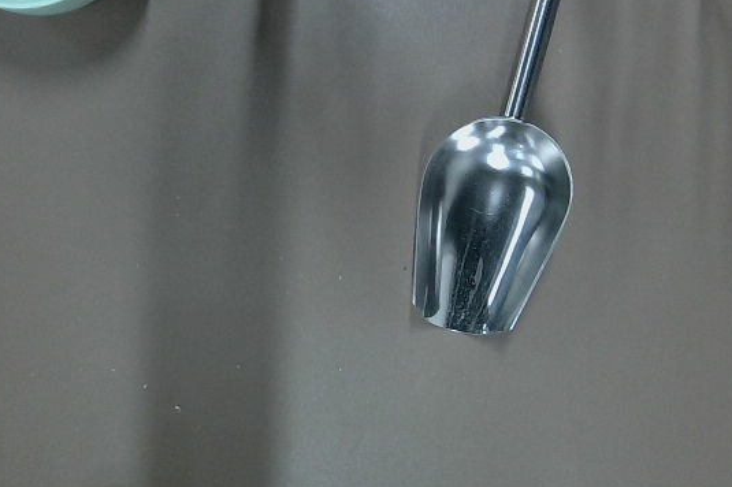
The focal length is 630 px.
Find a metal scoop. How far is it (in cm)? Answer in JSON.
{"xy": [497, 179], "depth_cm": 41.9}
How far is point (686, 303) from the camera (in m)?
0.452
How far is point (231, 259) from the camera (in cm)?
44.2
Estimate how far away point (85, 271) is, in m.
0.439
